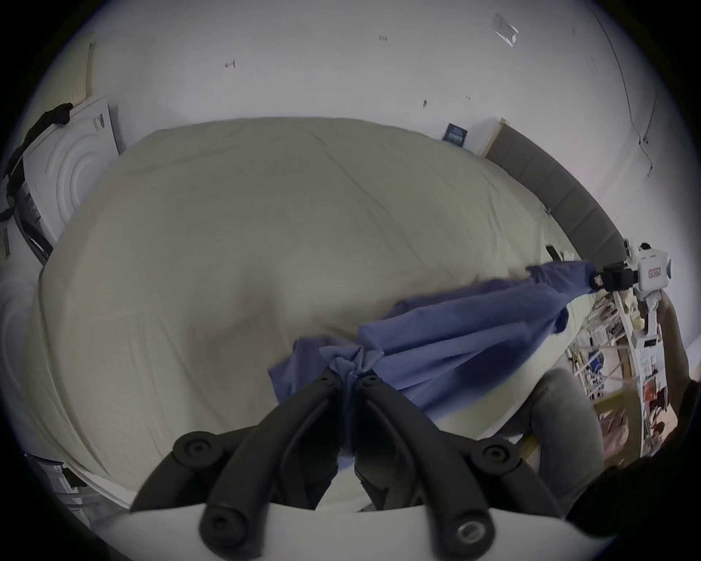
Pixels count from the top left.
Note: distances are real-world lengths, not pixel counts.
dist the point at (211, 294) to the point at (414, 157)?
That's roughly 27.1 inches.

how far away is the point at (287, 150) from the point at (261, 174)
Approximately 5.5 inches.

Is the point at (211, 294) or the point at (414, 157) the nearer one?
The point at (211, 294) is nearer the lens.

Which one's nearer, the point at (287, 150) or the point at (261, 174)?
Going with the point at (261, 174).

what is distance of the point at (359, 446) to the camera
Roughly 3.1 inches from the viewpoint.

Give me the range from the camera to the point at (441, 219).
The depth is 15.6 inches.

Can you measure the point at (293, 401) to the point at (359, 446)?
About 1.7 inches.

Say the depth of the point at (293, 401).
Close to 2.9 inches.

